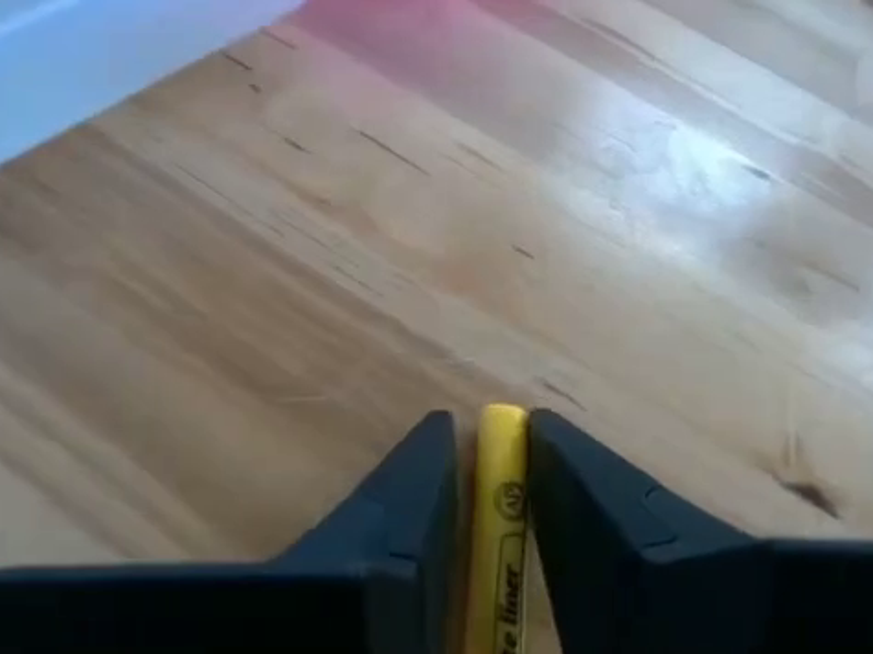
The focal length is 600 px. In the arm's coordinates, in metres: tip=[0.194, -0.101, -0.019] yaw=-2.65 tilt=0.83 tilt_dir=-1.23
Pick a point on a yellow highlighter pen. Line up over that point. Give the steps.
Yellow highlighter pen: at (491, 535)
Spot straight below the gripper: (488, 434)
Error right in the picture: about -0.002 m
Error up in the picture: about -0.018 m
Picture right, in the arm's axes = (cos(yaw), sin(yaw)) = (cos(-2.65), sin(-2.65)) = (-0.882, -0.472)
Picture up, in the arm's axes = (-sin(yaw), cos(yaw)) = (0.472, -0.882)
Move = error right * picture right + error up * picture up = -0.002 * (-0.882, -0.472) + (-0.018) * (0.472, -0.882) = (-0.007, 0.017) m
Goal = tip + move = (0.194, -0.101) + (-0.007, 0.017) = (0.187, -0.084) m
Distance to move = sqrt((-0.007)^2 + 0.017^2) = 0.018 m
Lined up before moving (within 0.02 m)? 0.018 < 0.02, so yes
